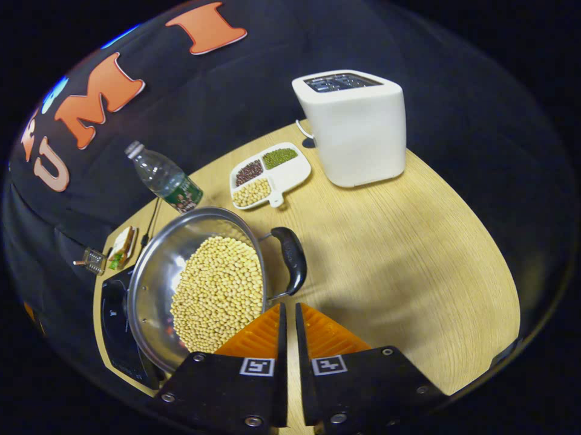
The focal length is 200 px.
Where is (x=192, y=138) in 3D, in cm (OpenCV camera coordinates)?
(-30.1, -28.1, 49.3)

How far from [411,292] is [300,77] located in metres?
0.605

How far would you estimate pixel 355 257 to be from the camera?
0.208 metres

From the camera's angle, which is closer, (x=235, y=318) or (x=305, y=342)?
(x=305, y=342)

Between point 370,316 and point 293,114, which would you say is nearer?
point 370,316

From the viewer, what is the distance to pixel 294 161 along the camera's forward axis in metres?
0.338

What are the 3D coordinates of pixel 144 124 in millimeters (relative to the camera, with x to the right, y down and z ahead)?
(-433, -322, 388)

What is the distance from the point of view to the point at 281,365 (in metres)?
0.065

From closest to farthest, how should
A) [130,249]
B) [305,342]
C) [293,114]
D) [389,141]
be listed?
[305,342], [389,141], [130,249], [293,114]

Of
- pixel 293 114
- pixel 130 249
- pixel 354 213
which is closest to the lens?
pixel 354 213

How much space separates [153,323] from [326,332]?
29.0 cm

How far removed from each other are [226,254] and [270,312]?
16.0 centimetres

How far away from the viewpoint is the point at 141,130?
398mm

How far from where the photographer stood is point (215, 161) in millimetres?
531

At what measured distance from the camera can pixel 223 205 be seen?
36.7 cm

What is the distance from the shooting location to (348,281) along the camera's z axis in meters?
0.193

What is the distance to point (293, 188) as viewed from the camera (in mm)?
315

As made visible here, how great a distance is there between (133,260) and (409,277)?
601mm

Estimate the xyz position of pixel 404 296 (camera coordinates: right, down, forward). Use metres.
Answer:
(0.119, 0.092, 0.158)

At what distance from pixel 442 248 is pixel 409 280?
0.199 ft

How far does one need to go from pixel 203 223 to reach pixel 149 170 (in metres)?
0.130

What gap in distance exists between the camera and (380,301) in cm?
16.6
